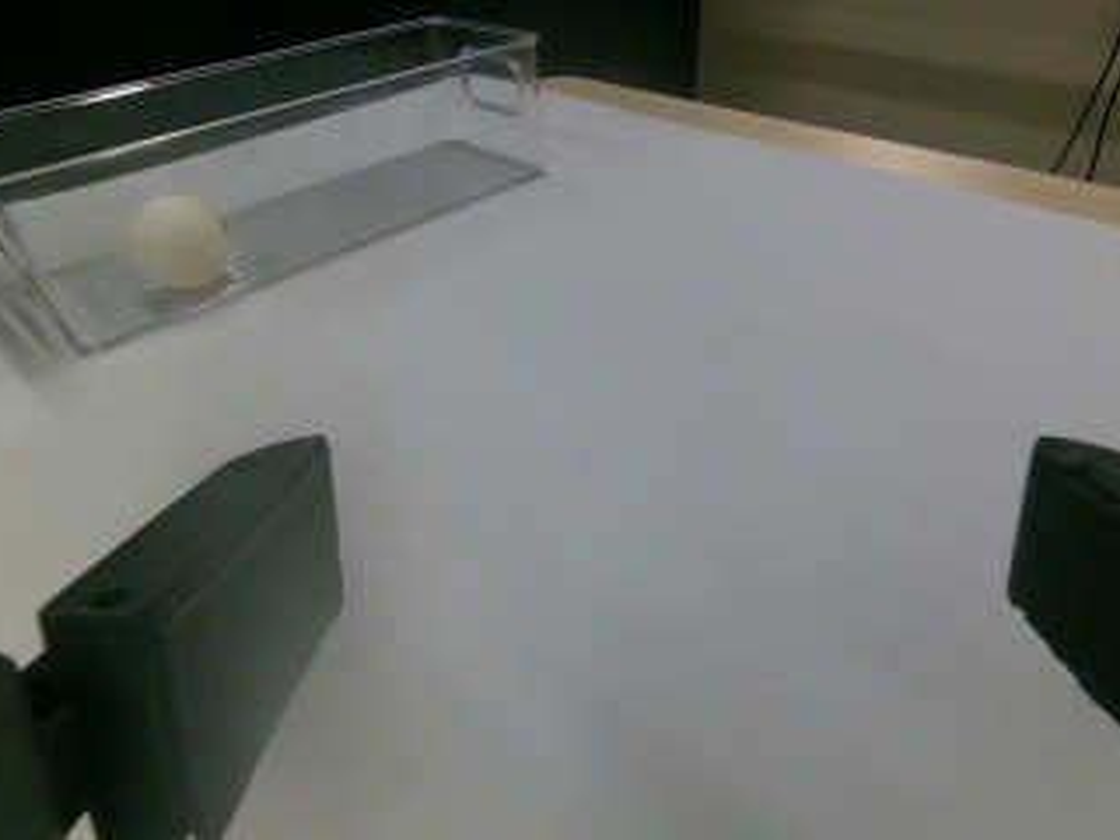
To grasp the white ball, the gripper must open about 0.04 m.
